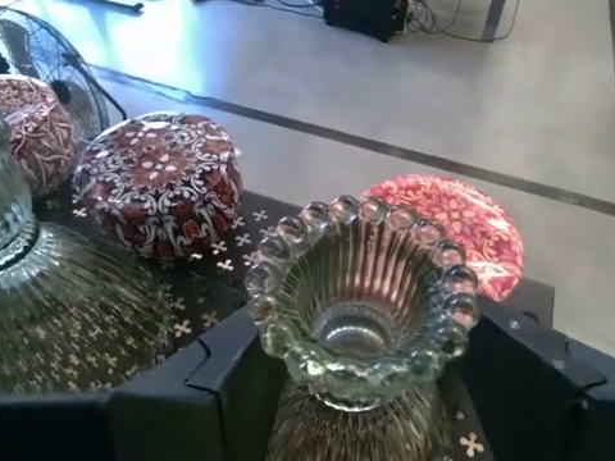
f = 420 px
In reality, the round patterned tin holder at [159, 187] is 5.8 centimeters wide.
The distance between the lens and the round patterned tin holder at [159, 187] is 15.1 centimeters.
